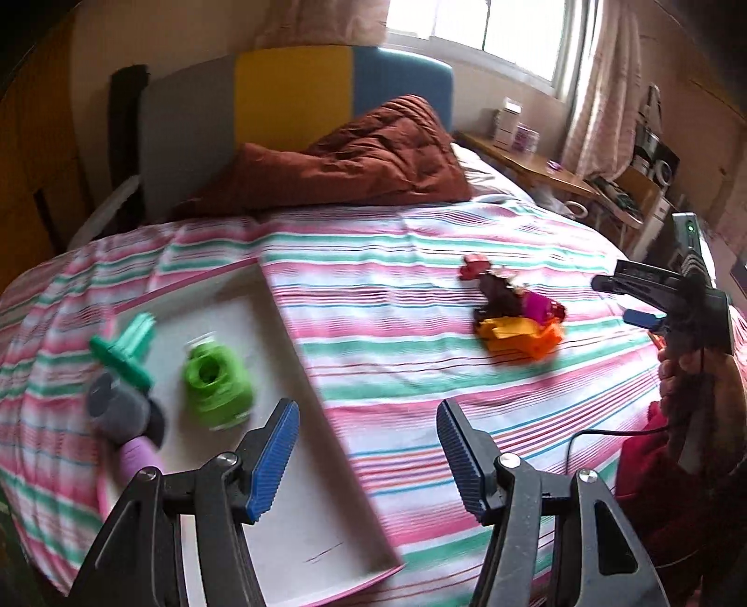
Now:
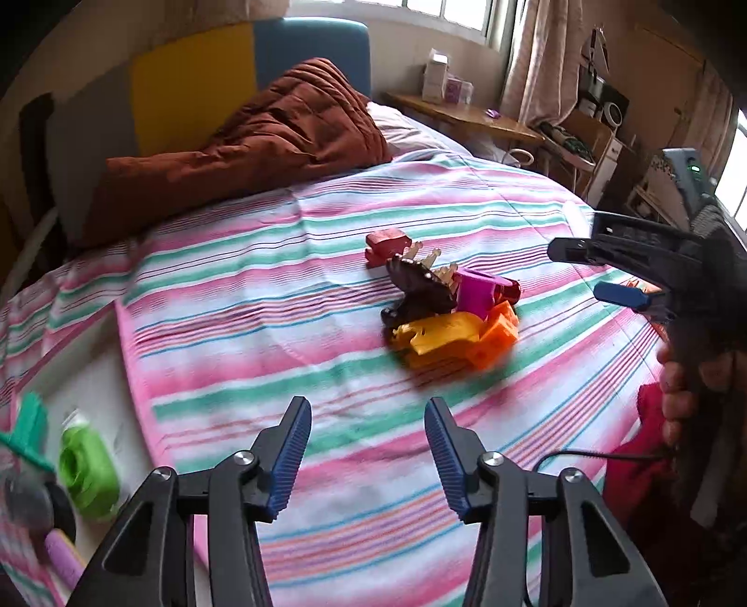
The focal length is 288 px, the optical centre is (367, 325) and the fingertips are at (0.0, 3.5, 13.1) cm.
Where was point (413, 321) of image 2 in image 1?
[494, 318]
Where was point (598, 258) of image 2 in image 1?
[619, 289]
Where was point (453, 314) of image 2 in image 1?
[520, 318]
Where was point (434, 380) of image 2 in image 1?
[505, 362]
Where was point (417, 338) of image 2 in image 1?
[497, 328]
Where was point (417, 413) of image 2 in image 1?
[494, 380]
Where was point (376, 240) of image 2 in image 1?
[469, 259]
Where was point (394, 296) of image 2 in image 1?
[479, 302]
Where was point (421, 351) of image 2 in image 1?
[500, 336]
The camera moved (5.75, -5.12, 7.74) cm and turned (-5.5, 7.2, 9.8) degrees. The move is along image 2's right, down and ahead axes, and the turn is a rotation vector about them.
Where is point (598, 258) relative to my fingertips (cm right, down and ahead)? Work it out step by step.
Same point in image 1: (619, 289)
Lens distortion: too large to triangulate
Depth: about 13.1 cm
Right of the camera: about 14.2 cm
Down from the camera: about -4.1 cm
From the fingertips = (right, down, depth) - fingertips = (14.2, -4.1, 13.1) - (0.0, 3.5, 13.1) = (14.2, -7.6, 0.0) cm
Between the fingers? no
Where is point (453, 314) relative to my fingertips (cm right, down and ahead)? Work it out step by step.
Same point in image 1: (520, 318)
Lens distortion: too large to triangulate
Depth: about 21.1 cm
Right of the camera: about 6.5 cm
Down from the camera: about -0.8 cm
From the fingertips = (right, down, depth) - fingertips = (6.5, -0.8, 21.1) - (0.0, 3.5, 13.1) = (6.5, -4.3, 8.0) cm
Between the fingers? no
